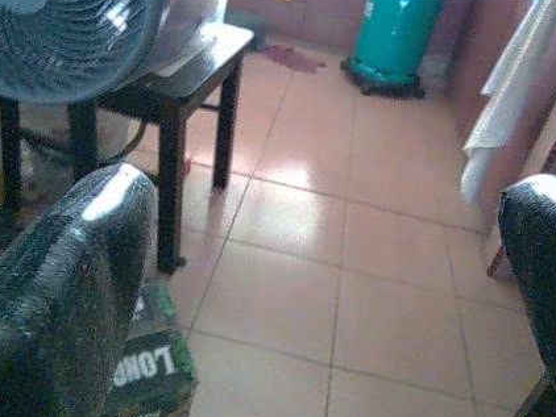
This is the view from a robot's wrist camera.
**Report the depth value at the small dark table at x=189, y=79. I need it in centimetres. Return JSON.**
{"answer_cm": 92.5}

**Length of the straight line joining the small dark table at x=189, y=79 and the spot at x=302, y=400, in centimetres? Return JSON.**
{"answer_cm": 59.0}

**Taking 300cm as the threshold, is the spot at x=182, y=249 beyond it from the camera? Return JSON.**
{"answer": false}

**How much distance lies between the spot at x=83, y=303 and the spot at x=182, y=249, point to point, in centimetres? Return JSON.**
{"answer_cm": 111.6}

